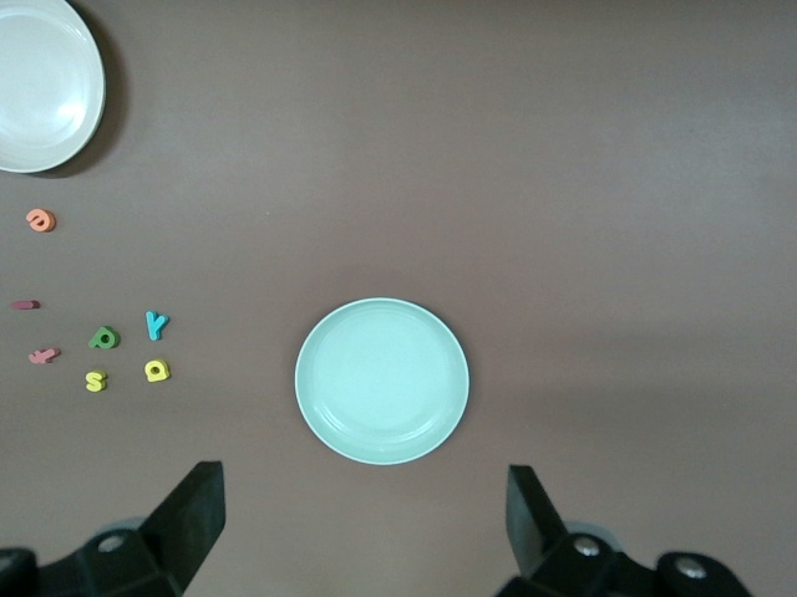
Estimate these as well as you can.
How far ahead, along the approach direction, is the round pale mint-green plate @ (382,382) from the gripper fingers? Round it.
Roughly 40 centimeters
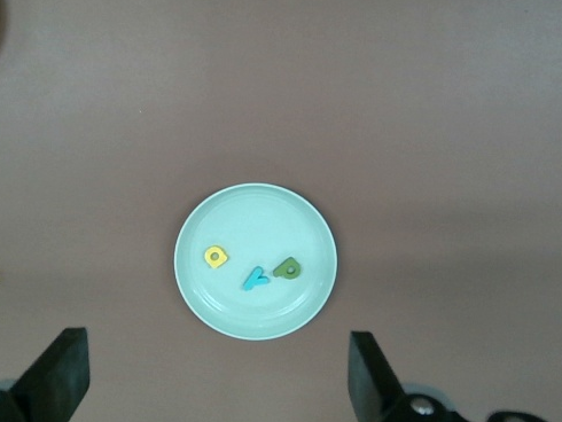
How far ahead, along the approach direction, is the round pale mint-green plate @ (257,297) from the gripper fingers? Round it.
Roughly 39 centimeters
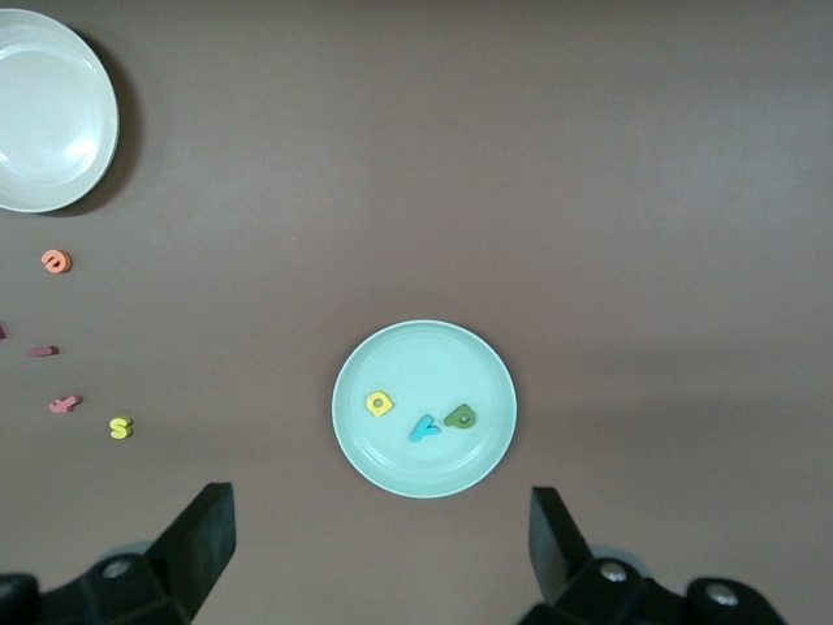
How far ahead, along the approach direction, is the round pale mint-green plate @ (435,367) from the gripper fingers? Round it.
Roughly 39 centimeters
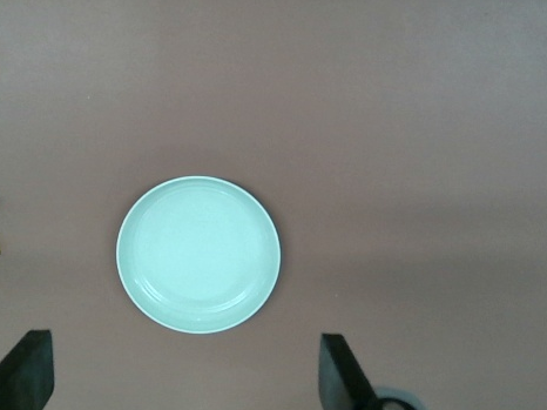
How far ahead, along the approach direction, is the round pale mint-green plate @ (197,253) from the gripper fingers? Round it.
Roughly 40 centimeters
